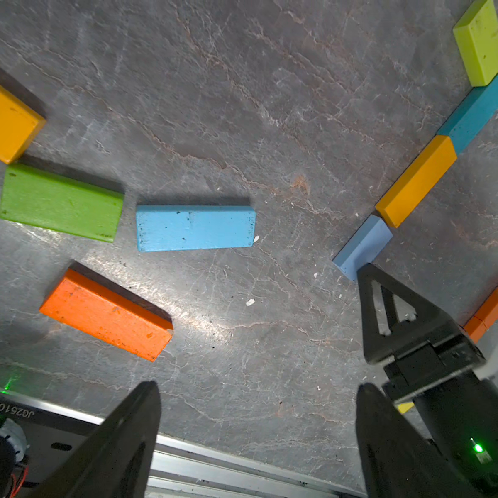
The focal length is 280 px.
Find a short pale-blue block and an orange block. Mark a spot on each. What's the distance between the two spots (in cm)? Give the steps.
Short pale-blue block: at (362, 245), depth ≈ 27.2 cm
Orange block: at (106, 319), depth ≈ 20.2 cm
Gap in the image plane ≈ 21.9 cm
Depth gap = 27.2 - 20.2 = 7.0 cm
Distance = sqrt(gap in the image plane^2 + depth gap^2) = sqrt(21.9^2 + 7.0^2) = 23.0 cm
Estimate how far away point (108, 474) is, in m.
0.07
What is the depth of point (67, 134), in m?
0.17
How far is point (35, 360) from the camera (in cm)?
20.7
